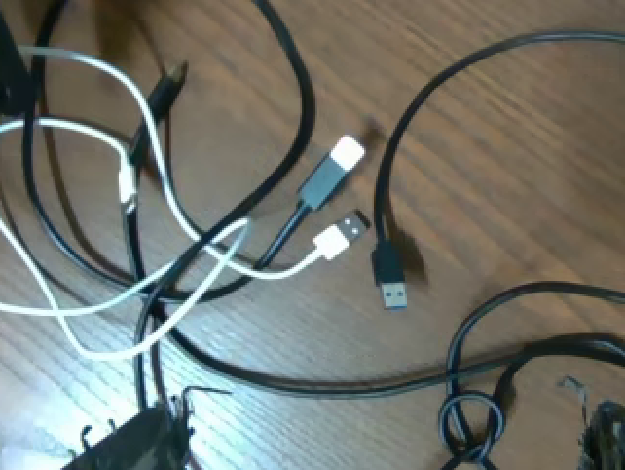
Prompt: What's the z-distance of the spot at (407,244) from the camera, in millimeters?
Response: About 326 millimeters from the camera.

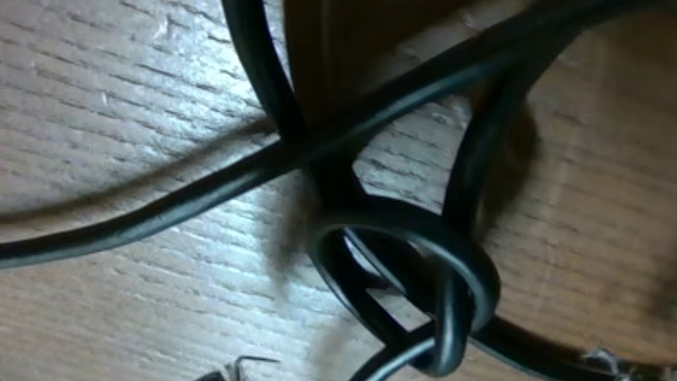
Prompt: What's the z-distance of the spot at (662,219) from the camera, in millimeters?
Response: About 83 millimeters from the camera.

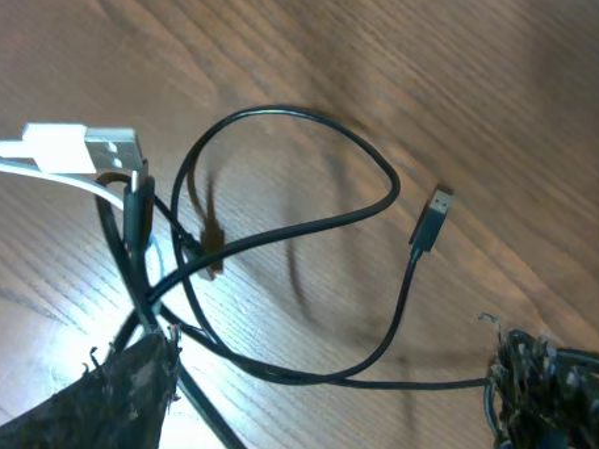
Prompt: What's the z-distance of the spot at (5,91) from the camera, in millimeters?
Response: About 288 millimeters from the camera.

